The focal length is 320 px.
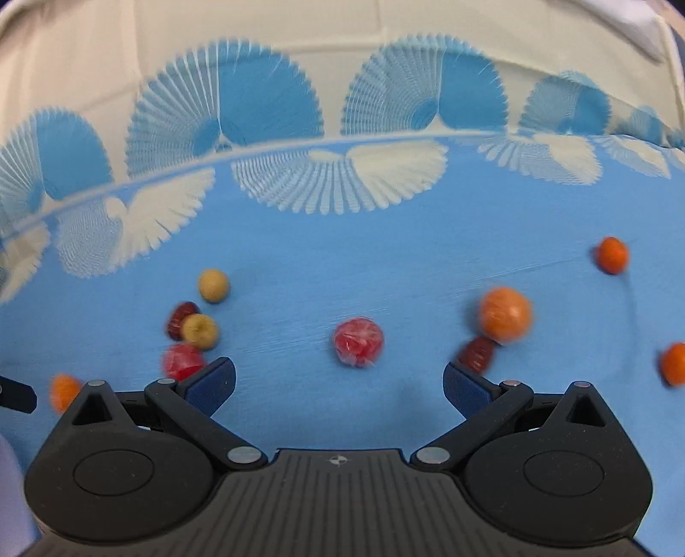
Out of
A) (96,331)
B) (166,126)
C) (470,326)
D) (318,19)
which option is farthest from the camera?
(166,126)

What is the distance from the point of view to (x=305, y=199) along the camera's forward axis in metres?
0.332

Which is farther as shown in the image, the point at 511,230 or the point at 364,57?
the point at 364,57

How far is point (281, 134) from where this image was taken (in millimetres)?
389

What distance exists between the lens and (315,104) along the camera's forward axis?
14.74 inches

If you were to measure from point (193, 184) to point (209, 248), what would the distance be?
0.449ft

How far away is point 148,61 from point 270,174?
9.51 inches

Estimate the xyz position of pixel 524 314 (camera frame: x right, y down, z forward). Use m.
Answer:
(0.121, 0.018, 0.186)

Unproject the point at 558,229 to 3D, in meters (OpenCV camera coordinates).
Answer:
(0.227, -0.061, 0.274)

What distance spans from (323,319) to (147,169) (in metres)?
0.346

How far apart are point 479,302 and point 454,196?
14.3 cm

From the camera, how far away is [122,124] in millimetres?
318

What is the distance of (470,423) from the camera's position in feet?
0.223

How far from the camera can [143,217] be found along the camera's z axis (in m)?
0.346

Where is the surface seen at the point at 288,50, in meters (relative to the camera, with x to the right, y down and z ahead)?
(-0.066, -0.302, 0.322)

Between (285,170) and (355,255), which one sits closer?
(355,255)

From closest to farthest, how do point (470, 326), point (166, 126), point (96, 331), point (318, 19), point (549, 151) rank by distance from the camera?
point (470, 326)
point (96, 331)
point (318, 19)
point (166, 126)
point (549, 151)

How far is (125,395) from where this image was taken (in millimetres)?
79

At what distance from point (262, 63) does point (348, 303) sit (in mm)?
328

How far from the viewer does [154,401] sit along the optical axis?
7.4cm

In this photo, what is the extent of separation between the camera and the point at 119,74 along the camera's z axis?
0.904 feet

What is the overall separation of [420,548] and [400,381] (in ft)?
0.533

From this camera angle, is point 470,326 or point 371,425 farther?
point 470,326
